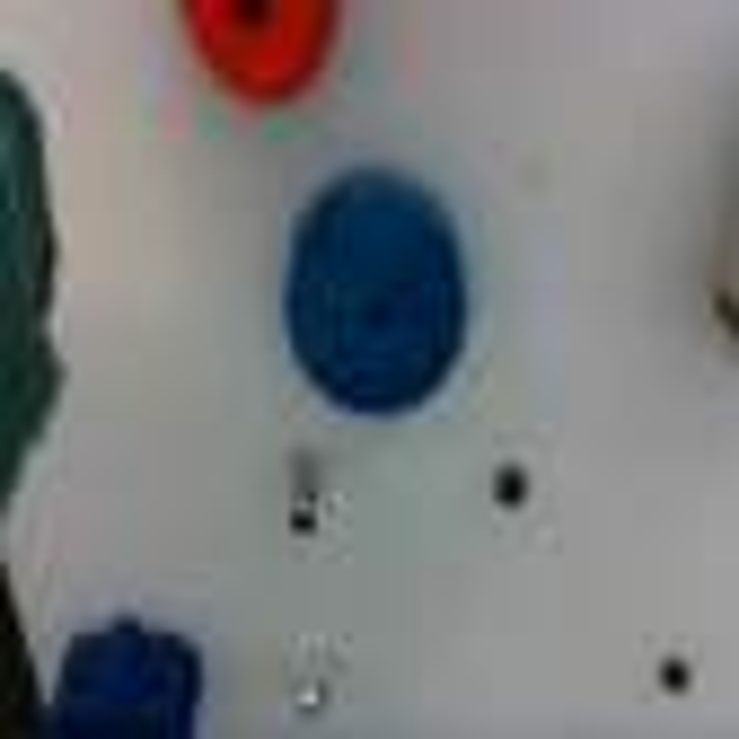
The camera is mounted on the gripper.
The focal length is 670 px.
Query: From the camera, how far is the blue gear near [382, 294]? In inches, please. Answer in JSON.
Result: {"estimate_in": 10.6}
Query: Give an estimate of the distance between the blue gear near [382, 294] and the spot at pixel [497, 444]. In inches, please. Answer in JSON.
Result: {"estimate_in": 3.7}
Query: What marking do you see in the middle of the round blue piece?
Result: It has a small dark round spot near its center.
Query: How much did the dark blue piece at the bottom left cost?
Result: I can't tell its price.
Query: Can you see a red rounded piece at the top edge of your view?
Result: Yes, part of one.
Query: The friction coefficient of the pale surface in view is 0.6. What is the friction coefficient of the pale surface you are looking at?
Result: The pale surface has a friction coefficient of 0.6.
